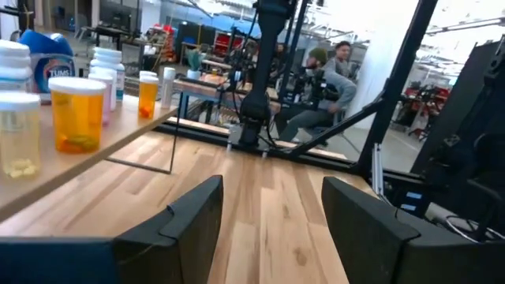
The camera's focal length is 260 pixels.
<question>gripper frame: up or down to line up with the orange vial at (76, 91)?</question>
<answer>up</answer>
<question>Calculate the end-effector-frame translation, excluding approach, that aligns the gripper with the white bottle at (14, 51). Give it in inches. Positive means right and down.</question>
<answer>-9.5, -2.2</answer>
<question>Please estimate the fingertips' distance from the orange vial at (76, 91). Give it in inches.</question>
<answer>8.3</answer>
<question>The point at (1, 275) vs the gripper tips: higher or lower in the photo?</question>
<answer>lower</answer>
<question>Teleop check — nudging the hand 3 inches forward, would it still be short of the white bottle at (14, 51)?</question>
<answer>yes</answer>
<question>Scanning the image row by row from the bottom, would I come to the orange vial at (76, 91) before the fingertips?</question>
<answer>no</answer>
